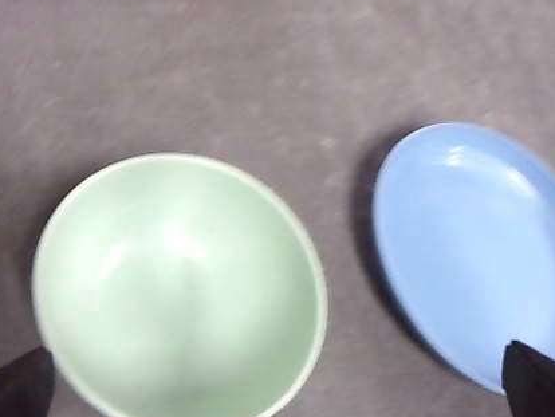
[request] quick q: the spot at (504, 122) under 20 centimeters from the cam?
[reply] no
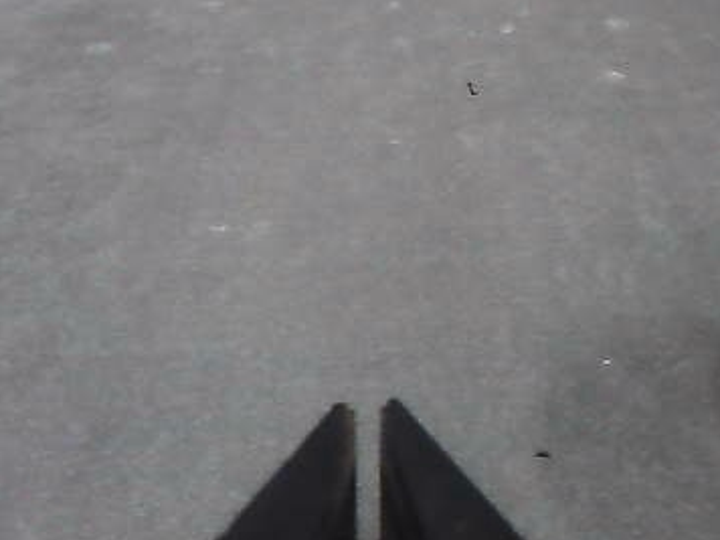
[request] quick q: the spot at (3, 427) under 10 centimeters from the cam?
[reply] no
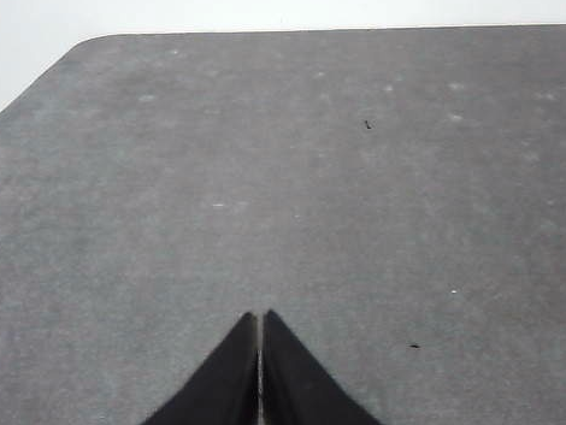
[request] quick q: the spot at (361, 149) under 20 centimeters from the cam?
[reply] no
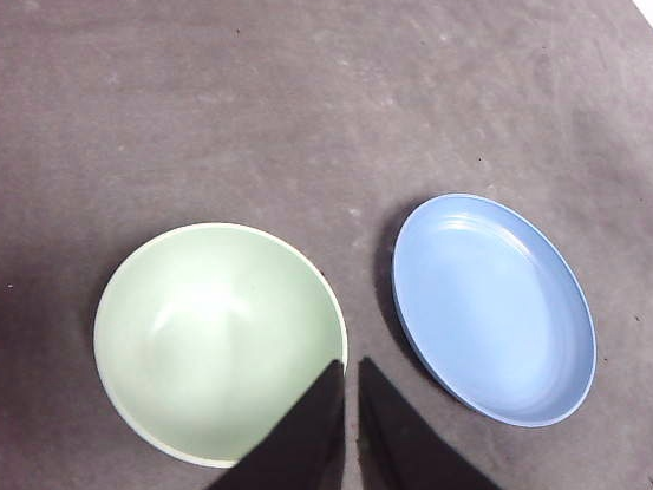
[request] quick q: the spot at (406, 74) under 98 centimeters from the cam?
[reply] yes
